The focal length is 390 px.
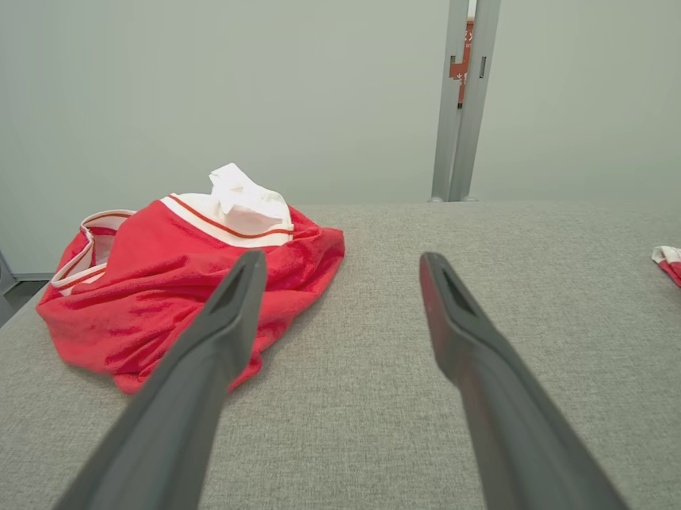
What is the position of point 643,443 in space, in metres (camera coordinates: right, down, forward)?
(0.160, 0.099, 0.204)

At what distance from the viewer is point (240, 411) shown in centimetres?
22.5

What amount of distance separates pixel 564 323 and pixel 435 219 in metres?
0.177

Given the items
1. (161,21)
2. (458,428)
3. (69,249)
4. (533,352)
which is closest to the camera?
(458,428)

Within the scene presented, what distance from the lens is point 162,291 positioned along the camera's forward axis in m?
0.245

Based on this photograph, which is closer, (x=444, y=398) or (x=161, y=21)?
(x=444, y=398)

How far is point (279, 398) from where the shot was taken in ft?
0.758

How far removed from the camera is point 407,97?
2.235 feet

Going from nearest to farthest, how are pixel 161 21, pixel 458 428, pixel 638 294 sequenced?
pixel 458 428 → pixel 638 294 → pixel 161 21

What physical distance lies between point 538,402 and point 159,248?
11.81 inches

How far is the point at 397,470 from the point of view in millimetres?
197

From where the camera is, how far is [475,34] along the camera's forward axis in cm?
63.2

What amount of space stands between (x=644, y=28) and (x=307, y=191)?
2.108 ft

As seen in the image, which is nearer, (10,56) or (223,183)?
(223,183)

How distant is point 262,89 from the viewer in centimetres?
67.0

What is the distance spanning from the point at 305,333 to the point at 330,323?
0.020 metres

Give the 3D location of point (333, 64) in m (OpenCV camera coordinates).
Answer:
(-0.011, -0.327, 0.651)

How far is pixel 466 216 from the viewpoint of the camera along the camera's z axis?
42.5 cm

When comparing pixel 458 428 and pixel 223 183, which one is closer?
pixel 458 428

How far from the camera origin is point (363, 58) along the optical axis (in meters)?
0.647

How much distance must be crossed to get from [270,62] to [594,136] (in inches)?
23.93

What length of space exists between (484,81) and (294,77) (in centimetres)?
33.2

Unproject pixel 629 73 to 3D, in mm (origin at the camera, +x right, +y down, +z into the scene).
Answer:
(504, -318, 659)
